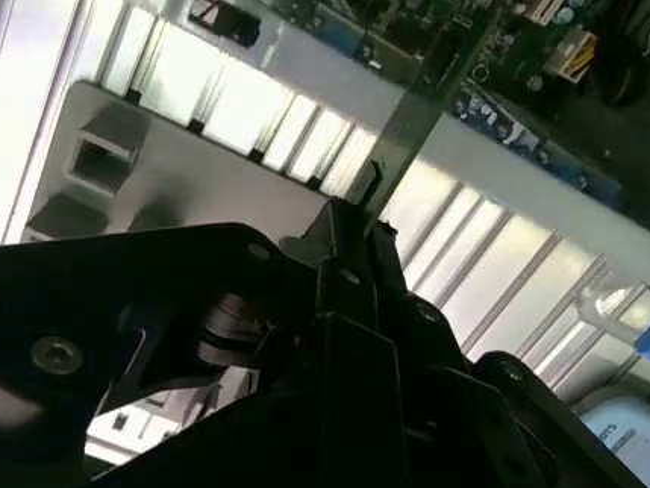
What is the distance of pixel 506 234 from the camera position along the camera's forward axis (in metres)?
0.398

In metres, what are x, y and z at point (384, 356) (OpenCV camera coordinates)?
(0.009, 0.018, 0.093)

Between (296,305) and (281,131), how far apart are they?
263 millimetres

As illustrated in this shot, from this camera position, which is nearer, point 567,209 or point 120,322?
point 120,322

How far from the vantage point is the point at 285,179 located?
370 mm

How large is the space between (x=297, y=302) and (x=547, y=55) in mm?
271

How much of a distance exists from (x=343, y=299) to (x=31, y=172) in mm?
322

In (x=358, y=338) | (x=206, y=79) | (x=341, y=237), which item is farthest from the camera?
(x=206, y=79)

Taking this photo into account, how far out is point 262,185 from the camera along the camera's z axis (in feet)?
1.216

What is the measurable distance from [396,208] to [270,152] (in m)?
0.088

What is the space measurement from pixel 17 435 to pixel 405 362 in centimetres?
6.9

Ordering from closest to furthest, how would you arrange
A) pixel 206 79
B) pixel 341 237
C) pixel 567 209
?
pixel 341 237, pixel 567 209, pixel 206 79

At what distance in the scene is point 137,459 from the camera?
0.218ft

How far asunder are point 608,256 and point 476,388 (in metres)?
0.139

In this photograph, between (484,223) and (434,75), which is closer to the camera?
(434,75)

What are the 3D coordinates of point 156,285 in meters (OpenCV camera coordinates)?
(-0.026, 0.006, 0.091)

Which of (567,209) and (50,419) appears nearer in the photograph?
(50,419)

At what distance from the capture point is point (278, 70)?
0.589ft

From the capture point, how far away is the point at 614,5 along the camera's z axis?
31.5 centimetres

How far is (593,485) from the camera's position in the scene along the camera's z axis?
0.099 meters

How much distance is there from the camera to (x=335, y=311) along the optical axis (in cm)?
10.5

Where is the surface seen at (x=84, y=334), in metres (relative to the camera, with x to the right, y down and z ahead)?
(-0.031, 0.011, 0.075)

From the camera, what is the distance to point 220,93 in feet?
1.148
